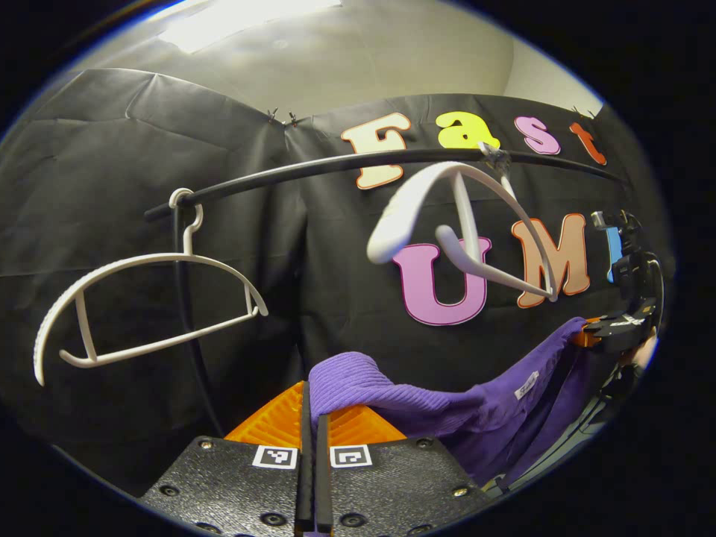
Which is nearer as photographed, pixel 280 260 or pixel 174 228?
pixel 174 228

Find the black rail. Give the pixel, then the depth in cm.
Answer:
[315, 168], 21.4 cm

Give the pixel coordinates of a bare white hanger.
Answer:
(465, 224)

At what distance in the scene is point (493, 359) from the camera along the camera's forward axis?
0.633 metres

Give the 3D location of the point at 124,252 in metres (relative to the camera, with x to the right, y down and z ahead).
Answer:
(-0.389, -0.035, 0.257)

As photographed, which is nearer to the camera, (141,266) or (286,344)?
(141,266)

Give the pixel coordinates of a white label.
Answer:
[527, 385]

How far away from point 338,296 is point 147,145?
75.9 centimetres

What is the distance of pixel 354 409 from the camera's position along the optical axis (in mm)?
100

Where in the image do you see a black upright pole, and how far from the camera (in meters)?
(189, 314), 0.205 meters

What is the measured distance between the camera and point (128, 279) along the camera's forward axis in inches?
10.28

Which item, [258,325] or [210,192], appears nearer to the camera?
[210,192]

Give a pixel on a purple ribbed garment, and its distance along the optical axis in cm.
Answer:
(435, 414), 12.1 cm

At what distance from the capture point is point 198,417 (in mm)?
311

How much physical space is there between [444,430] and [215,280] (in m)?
0.505

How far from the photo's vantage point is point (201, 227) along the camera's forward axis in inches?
17.19

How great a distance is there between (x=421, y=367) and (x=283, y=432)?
2.382ft

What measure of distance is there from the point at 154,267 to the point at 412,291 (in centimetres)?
68.8

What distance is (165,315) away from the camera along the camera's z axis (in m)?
0.323

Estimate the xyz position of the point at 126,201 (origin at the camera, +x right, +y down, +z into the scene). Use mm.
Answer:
(-412, -147, 263)

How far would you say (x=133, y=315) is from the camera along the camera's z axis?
25.9 cm

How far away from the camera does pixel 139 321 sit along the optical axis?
270 mm
